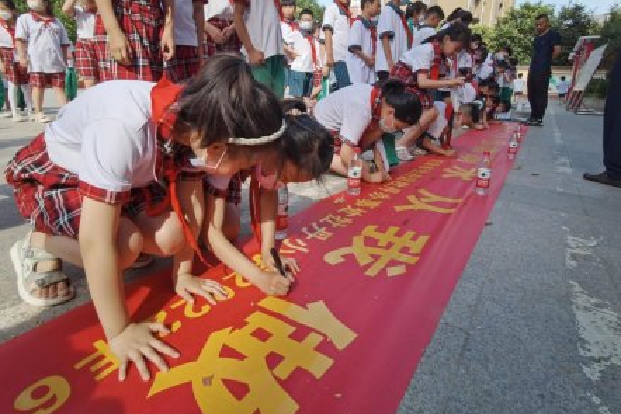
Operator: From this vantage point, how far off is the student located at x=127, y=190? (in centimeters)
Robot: 85.2 centimeters
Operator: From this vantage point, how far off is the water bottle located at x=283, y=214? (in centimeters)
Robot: 151.0 centimeters
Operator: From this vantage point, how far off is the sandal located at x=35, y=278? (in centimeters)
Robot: 107.9 centimeters
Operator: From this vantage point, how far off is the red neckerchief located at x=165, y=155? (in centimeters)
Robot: 96.8 centimeters
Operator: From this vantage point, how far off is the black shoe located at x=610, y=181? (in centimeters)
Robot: 224.5 centimeters
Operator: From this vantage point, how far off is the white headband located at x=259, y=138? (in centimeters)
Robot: 88.7 centimeters
